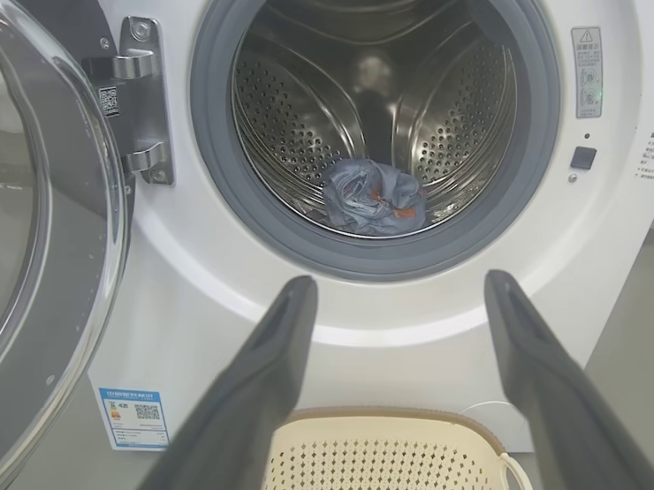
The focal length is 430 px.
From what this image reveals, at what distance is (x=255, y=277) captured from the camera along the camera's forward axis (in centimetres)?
47.6

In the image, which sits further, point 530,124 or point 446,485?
point 446,485

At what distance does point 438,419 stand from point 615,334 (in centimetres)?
61.3

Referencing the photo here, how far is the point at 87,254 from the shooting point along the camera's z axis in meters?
0.274

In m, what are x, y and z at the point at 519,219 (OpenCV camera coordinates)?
(0.202, -0.026, 0.426)

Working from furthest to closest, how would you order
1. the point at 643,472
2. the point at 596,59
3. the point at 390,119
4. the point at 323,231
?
the point at 390,119 > the point at 323,231 > the point at 596,59 > the point at 643,472

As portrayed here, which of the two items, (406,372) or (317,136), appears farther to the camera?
(317,136)

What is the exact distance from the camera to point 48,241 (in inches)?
11.85

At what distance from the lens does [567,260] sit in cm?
42.2

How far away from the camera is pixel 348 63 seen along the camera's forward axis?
69.0cm

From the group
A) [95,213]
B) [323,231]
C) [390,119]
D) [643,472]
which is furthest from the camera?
[390,119]

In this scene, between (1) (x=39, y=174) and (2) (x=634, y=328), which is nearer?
(1) (x=39, y=174)

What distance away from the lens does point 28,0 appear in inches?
10.41

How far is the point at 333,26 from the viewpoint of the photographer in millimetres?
667

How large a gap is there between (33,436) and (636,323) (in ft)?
3.578

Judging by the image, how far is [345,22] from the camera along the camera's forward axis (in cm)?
66.0

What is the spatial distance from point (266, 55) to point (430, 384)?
54.9cm

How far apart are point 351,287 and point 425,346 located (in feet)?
0.367

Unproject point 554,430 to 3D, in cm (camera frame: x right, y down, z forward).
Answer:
(3.5, 2.9, 6.1)

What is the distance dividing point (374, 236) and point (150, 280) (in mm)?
240

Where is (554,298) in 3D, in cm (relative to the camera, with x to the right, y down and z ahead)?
(25.4, 6.2, 44.6)

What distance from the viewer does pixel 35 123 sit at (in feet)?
0.862

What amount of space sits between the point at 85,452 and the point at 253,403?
662mm
